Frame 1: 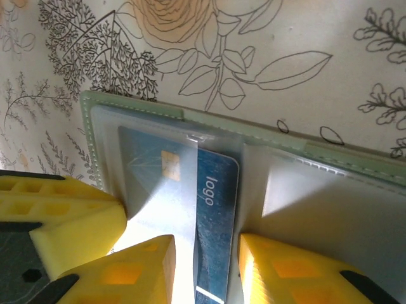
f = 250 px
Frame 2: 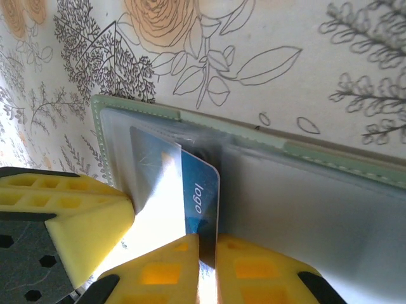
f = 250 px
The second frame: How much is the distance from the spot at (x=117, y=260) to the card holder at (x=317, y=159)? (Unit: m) I get 0.181 m.
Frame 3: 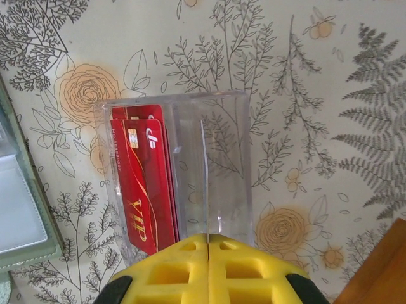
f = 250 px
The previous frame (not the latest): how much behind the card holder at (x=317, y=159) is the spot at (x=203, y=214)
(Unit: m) 0.024 m.
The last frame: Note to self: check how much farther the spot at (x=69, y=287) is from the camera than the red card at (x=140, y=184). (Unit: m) Around 0.039 m, I think.
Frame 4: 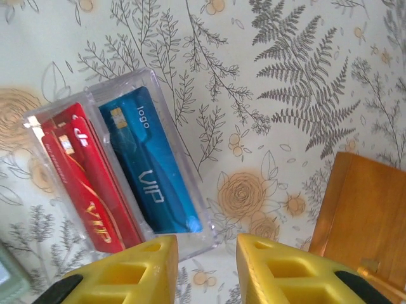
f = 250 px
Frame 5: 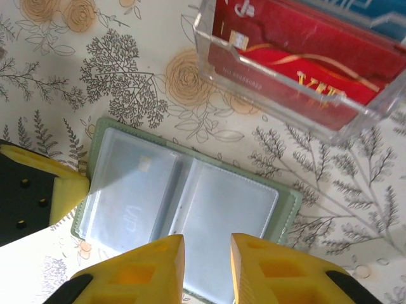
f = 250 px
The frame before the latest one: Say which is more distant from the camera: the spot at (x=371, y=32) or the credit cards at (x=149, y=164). That's the spot at (x=371, y=32).
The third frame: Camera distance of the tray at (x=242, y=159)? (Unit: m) 0.181 m or so.
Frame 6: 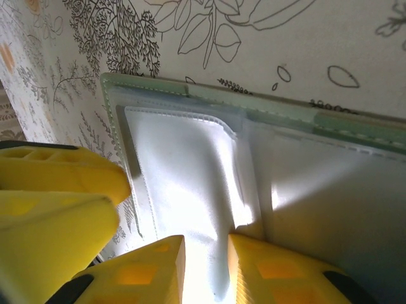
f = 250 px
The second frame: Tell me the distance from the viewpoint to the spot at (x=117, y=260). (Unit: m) The depth is 0.194 m.
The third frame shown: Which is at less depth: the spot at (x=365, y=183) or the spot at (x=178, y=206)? I'd say the spot at (x=178, y=206).
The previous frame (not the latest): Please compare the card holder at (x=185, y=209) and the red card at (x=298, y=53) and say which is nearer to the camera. The red card is closer.
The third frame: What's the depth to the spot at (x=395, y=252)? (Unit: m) Depth: 0.201 m.
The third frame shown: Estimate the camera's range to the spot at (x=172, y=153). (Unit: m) That's 0.122 m.
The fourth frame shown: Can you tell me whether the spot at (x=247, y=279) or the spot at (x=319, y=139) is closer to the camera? Looks like the spot at (x=247, y=279).
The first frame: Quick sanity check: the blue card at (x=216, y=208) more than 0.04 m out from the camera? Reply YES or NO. YES
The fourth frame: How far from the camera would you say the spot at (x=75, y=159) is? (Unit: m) Estimated at 0.141 m.
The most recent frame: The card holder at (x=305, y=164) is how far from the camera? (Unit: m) 0.061 m or so.
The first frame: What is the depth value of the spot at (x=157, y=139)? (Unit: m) About 0.097 m.
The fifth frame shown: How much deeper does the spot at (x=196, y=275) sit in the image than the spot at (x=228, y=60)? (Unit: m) By about 0.041 m.
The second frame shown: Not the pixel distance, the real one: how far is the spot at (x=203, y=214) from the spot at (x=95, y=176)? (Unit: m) The distance is about 0.113 m.
